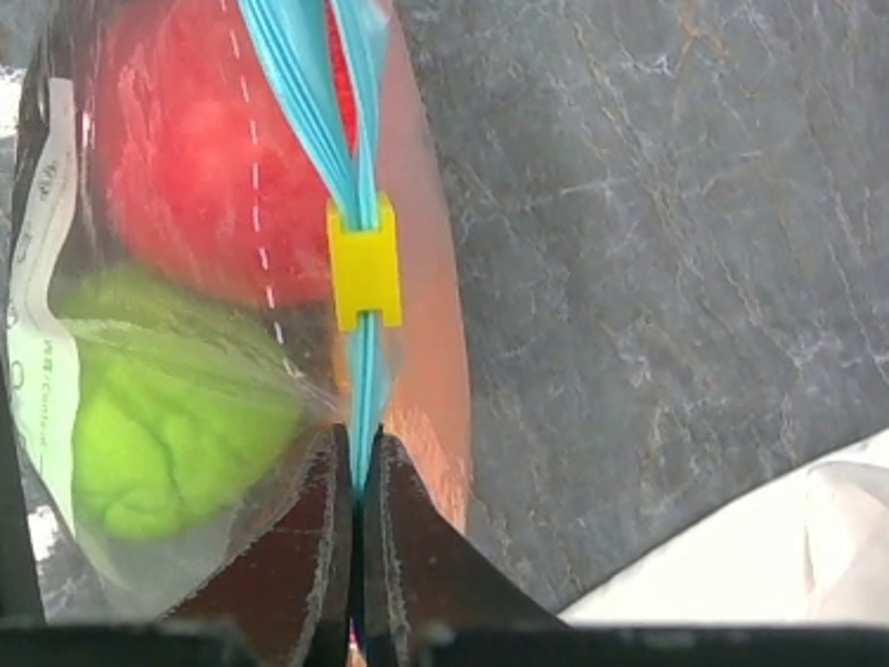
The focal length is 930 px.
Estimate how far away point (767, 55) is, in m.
0.41
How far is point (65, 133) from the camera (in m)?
0.22
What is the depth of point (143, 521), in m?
0.22
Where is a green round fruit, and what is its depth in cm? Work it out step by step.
Position in the image: (185, 417)
Opposite edges: (175, 288), (193, 527)
Apparent size = sqrt((193 - 175)^2 + (527 - 288)^2) = 240 px
Physical size: about 5.7 cm
Depth = focal length * physical size / apparent size = 930 * 5.7 / 240 = 22.1 cm
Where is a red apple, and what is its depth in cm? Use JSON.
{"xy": [213, 185], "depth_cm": 20.0}
